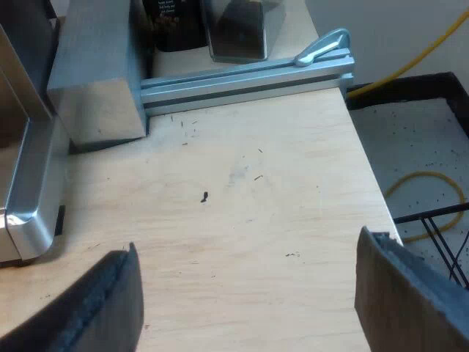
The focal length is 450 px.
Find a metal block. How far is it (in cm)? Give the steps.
Position in the image: (95, 81)
Opposite edges: (50, 77), (139, 67)
Size in pixels = √((139 − 50)² + (77 − 67)²) = 90 px
True size ≈ 9.4 cm
Depth = focal length × true size / size in pixels = 450 × 9.4 / 90 = 47.0 cm
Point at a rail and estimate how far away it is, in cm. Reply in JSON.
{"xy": [245, 77], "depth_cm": 50.1}
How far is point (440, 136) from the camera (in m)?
1.515
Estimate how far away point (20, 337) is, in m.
0.072
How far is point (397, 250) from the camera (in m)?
0.102
